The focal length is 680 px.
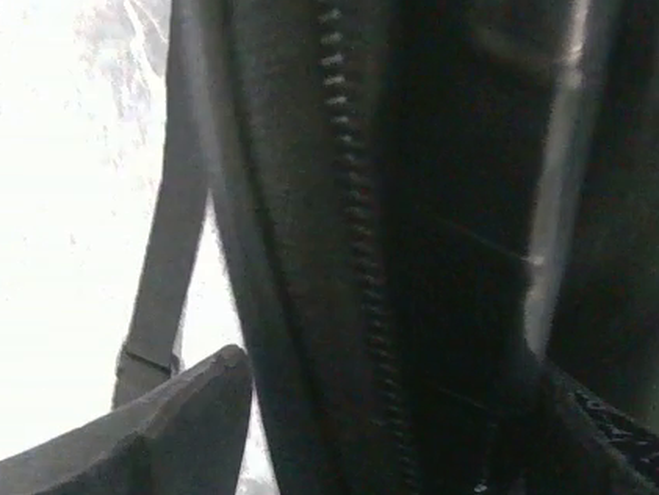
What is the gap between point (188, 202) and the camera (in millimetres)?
239

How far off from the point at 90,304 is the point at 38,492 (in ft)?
0.650

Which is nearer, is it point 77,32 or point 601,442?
point 601,442

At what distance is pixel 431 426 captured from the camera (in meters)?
0.119

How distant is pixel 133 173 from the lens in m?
0.244

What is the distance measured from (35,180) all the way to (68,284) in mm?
39

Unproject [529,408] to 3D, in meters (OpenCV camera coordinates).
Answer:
(0.036, 0.029, 0.117)

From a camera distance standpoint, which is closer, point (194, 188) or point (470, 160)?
point (470, 160)

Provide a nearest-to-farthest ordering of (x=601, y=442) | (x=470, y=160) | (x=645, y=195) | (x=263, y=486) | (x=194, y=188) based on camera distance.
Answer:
(x=601, y=442)
(x=470, y=160)
(x=645, y=195)
(x=194, y=188)
(x=263, y=486)

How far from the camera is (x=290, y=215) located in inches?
3.49

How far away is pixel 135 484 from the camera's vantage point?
8.9 centimetres

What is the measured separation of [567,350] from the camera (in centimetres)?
15.0

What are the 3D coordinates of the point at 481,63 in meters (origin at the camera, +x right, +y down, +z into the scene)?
(0.023, -0.028, 0.103)

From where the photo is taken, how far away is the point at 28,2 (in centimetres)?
24.1

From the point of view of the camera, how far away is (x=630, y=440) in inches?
3.41

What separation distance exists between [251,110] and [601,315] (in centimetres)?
10.2

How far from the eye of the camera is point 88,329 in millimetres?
266

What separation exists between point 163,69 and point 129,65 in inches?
0.49

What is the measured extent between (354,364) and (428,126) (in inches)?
1.54

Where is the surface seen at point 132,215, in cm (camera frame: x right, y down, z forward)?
(-6.8, -1.1, 24.8)

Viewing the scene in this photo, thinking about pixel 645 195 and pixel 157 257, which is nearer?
pixel 645 195

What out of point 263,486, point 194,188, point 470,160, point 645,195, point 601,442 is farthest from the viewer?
point 263,486
